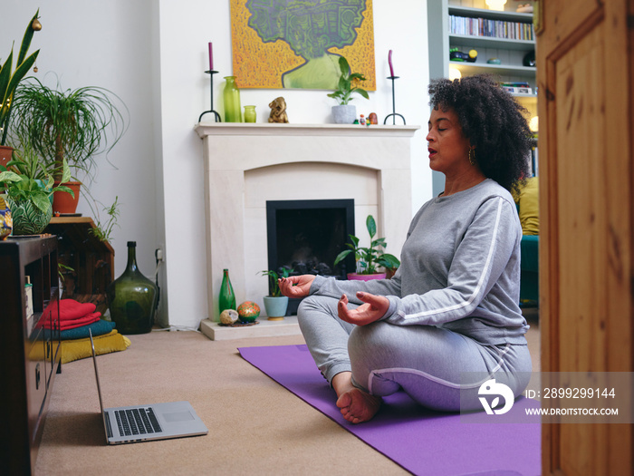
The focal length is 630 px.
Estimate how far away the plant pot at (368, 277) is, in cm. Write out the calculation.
Edge pixels: (347, 276), (385, 277)
Actual size ≈ 22.2 cm
Size in pixels = √((385 - 347)² + (277 - 276)²) = 38 px
Depth = focal length × actual size / size in pixels = 630 × 22.2 / 38 = 368.1 cm
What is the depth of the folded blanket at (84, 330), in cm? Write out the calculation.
Edge pixels: (60, 339), (114, 323)
Actual size ≈ 25.1 cm
Size in pixels = √((114 - 60)² + (339 - 323)²) = 56 px
Depth = focal length × actual size / size in pixels = 630 × 25.1 / 56 = 282.4 cm
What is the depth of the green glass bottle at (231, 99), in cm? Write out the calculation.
Edge pixels: (230, 75), (233, 122)
Actual size ≈ 27.1 cm
Size in pixels = √((233 - 230)² + (122 - 75)²) = 47 px
Depth = focal length × actual size / size in pixels = 630 × 27.1 / 47 = 363.3 cm
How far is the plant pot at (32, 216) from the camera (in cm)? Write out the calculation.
Edge pixels: (11, 214), (52, 214)
Actual size ≈ 11.8 cm
Size in pixels = 52 - 11 = 41 px
Depth = focal length × actual size / size in pixels = 630 × 11.8 / 41 = 181.3 cm
